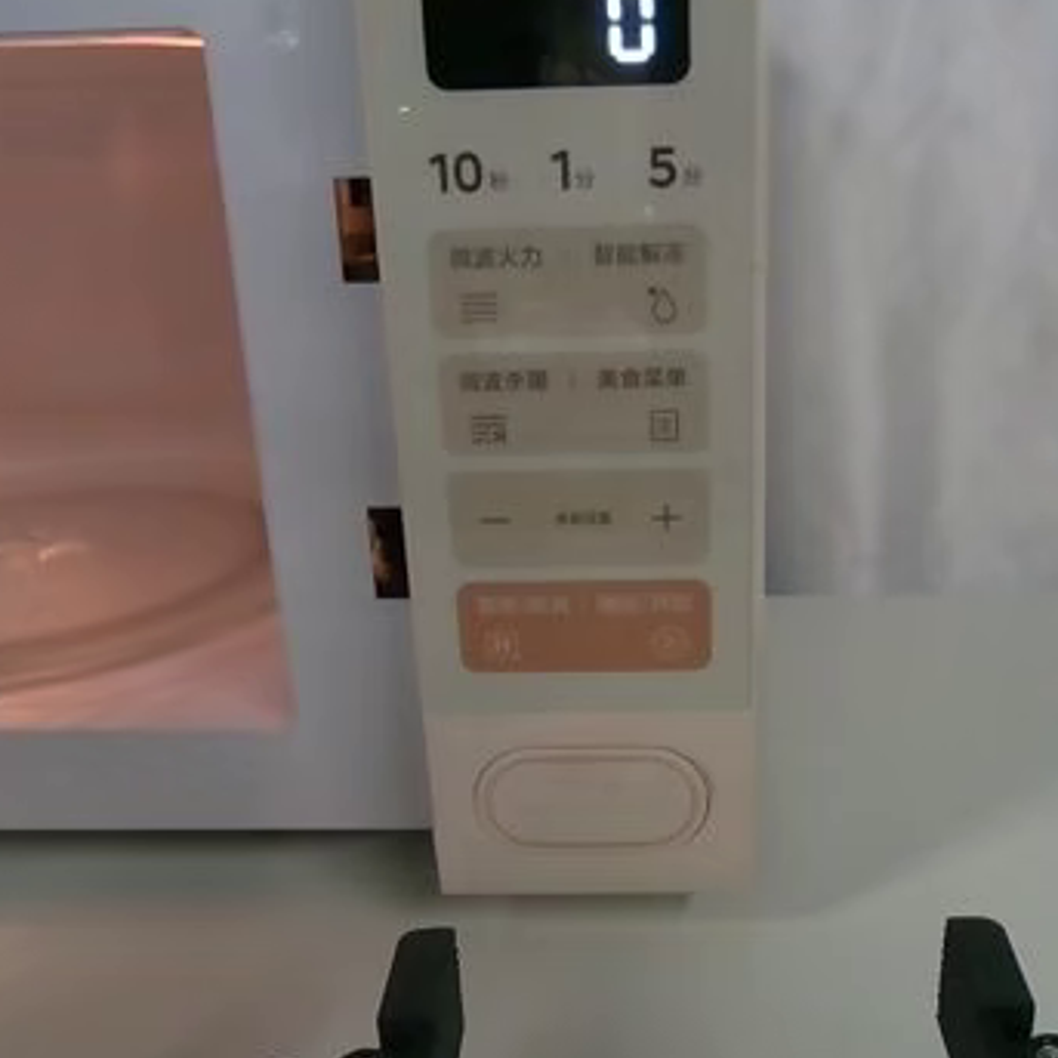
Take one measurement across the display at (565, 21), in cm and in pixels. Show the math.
Physical size ≈ 5.1 cm
Edge pixels: (423, 25), (686, 18)
Size in pixels = √((686 - 423)² + (25 - 18)²) = 263 px
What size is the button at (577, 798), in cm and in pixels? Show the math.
Physical size ≈ 5.7 cm
Edge pixels: (476, 798), (707, 798)
Size in pixels = 707 - 476 = 231 px
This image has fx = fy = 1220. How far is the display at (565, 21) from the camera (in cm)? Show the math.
Depth = focal length · physical size / size in pixels = 1220 · 5.1 / 263 = 23.7 cm
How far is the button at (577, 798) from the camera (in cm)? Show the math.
Depth = focal length · physical size / size in pixels = 1220 · 5.7 / 231 = 30.1 cm
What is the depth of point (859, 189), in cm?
54.9
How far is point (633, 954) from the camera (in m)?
0.31
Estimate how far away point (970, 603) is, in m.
0.52
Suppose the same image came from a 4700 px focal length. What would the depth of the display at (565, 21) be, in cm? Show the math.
Depth = focal length · physical size / size in pixels = 4700 · 5.1 / 263 = 91.1 cm
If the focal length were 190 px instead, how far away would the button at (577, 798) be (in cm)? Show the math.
Depth = focal length · physical size / size in pixels = 190 · 5.7 / 231 = 4.7 cm
